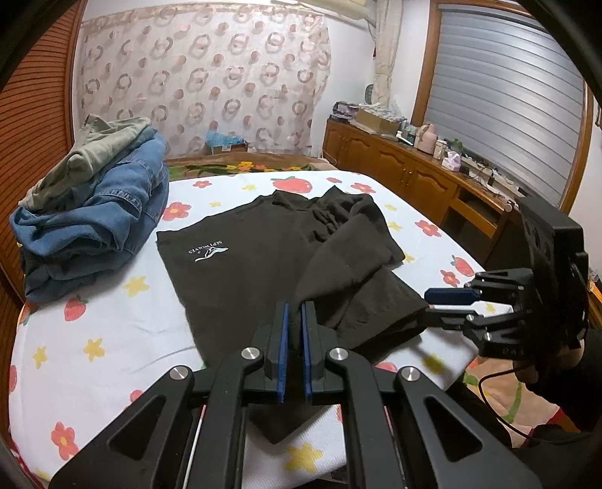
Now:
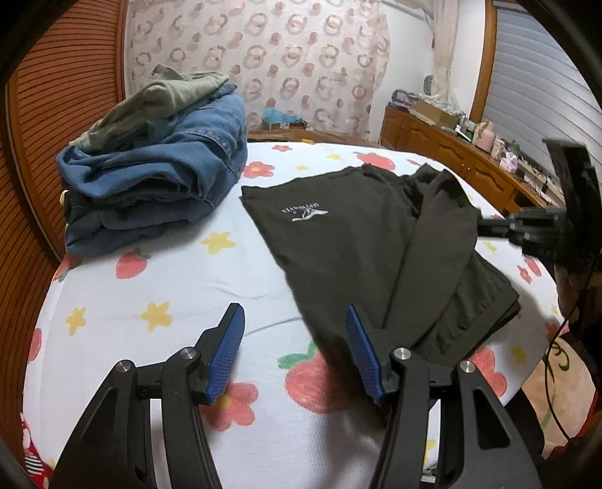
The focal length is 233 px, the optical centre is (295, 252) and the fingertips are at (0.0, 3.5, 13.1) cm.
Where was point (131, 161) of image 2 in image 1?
[64, 222]
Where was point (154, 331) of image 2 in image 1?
[93, 361]
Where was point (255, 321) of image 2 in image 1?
[161, 350]
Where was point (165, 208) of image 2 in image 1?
[94, 260]
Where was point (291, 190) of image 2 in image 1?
[200, 230]
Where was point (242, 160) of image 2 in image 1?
[161, 204]
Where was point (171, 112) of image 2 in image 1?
[90, 176]
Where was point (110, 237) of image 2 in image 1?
[57, 286]
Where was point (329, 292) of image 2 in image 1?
[218, 324]
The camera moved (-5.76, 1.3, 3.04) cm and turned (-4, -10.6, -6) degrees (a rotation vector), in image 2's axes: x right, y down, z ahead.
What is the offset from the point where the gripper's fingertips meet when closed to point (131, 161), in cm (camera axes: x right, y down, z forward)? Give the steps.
Same point in image 1: (64, 222)
Lens distortion: significant, but it mostly cancels in the depth
Corrected for the turn = (64, 222) rotated by (4, 10.6, 6) degrees = (139, 192)
Shift in y = 192 - 161 = 31 px
Pixels from centre = 192 - 252 = -60 px
Depth = (focal length · move down - pixels from centre · move ahead) / shift = (233 · 1.3 - (-60) · 3.04) / 31 = (302.9 - (-182.4)) / 31 = 485.3 / 31 = 15.7 cm
Right of the camera ≈ -14.5 cm
Down from the camera ≈ -8.1 cm
From the fingertips = (right, down, depth) - fingertips = (-14.5, -8.1, 15.7) - (0.0, 3.5, 13.1) = (-14.5, -11.6, 2.6) cm
Between the fingers? no
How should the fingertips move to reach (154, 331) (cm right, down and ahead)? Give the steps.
Same point in image 1: (93, 361)
Lens distortion: too large to triangulate
Depth ≈ 12.4 cm
Right of the camera ≈ -9.0 cm
Down from the camera ≈ 5.1 cm
From the fingertips = (right, down, depth) - fingertips = (-9.0, 5.1, 12.4) - (0.0, 3.5, 13.1) = (-9.0, 1.6, -0.7) cm
Between the fingers? no
